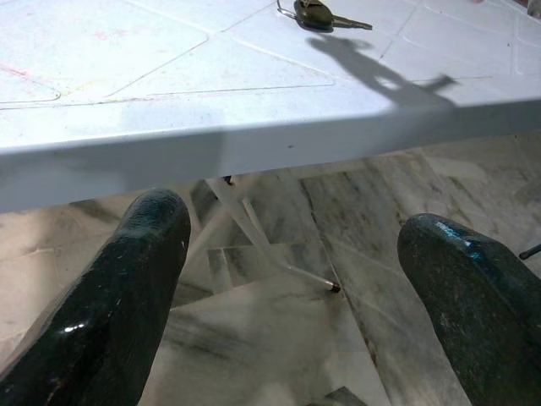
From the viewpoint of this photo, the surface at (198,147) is 187 millimeters away.
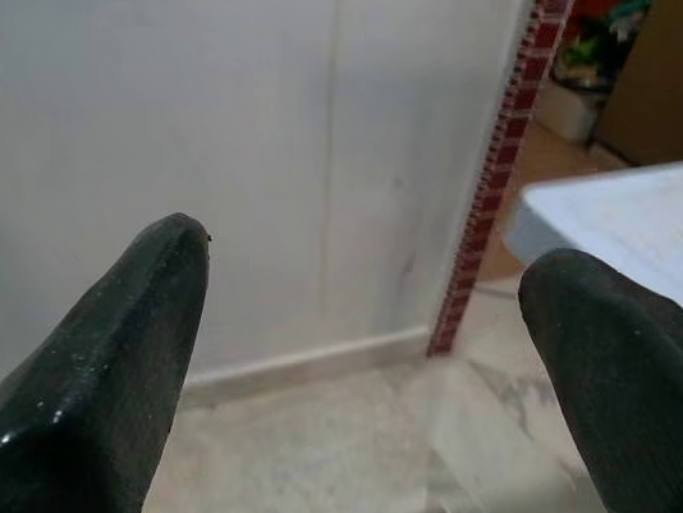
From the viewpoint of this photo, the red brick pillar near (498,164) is 891 millimeters away.
